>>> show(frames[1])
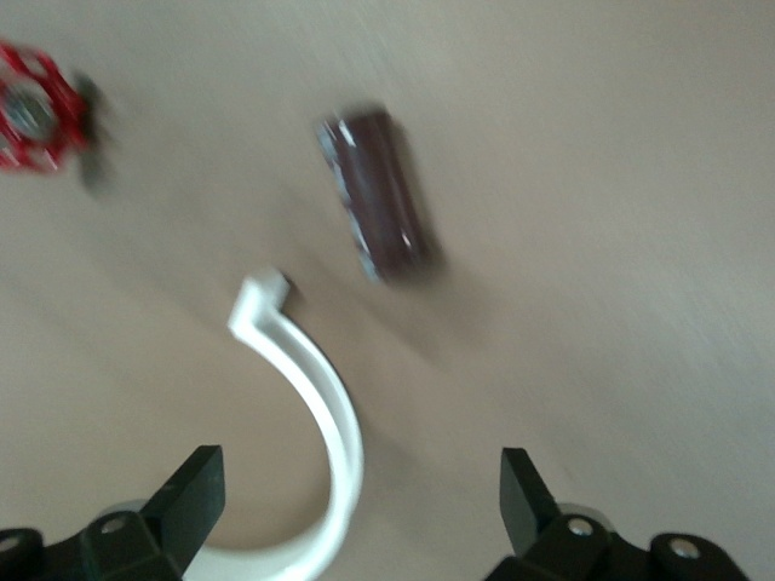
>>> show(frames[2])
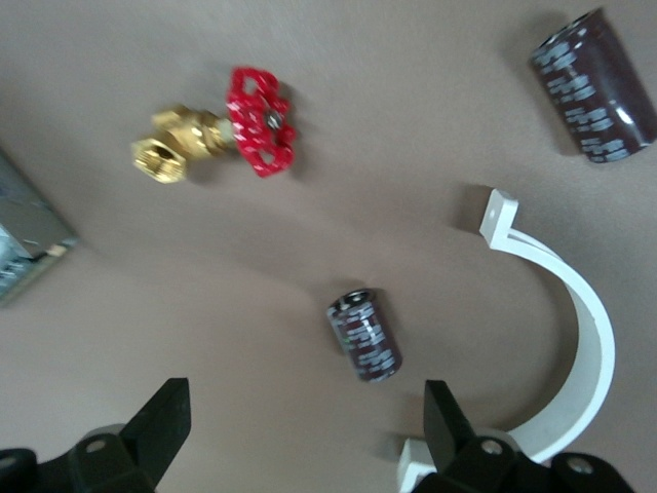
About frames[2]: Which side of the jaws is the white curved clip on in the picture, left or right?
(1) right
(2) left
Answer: 1
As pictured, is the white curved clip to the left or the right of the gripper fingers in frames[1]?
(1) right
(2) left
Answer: 2
